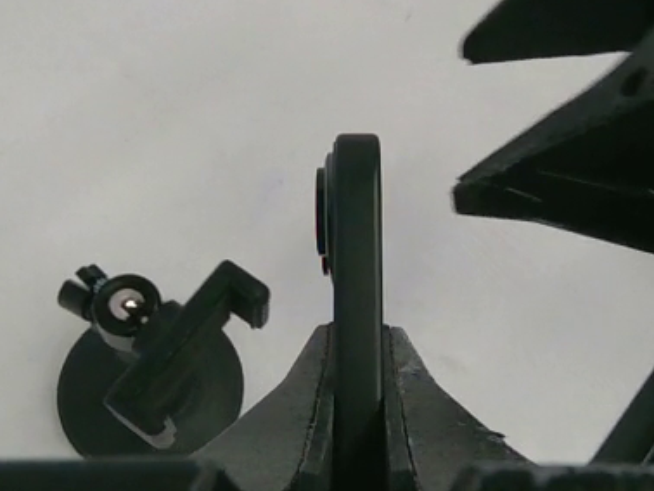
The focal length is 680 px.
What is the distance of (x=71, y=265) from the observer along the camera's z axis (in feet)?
1.50

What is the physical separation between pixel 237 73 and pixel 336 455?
47.8cm

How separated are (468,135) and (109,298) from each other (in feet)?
1.19

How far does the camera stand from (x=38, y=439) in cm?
41.2

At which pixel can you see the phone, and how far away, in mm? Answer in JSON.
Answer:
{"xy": [355, 234], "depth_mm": 115}

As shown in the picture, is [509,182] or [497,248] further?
[497,248]

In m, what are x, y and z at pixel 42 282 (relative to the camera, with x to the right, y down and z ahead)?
(-0.184, 0.024, 0.451)

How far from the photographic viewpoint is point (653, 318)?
1.689ft

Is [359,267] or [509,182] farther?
[509,182]

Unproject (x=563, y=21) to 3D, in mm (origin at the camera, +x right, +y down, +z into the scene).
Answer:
(94, -89, 265)

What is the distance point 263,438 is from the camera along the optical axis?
86 mm

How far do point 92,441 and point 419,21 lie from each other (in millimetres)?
426

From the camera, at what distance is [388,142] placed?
53.9cm

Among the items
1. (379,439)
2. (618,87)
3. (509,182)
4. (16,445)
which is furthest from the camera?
(16,445)

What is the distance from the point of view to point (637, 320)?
0.51 metres

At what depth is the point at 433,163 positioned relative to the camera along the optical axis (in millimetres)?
538

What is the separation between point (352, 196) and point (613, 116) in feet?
0.34

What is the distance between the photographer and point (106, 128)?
50.3 centimetres
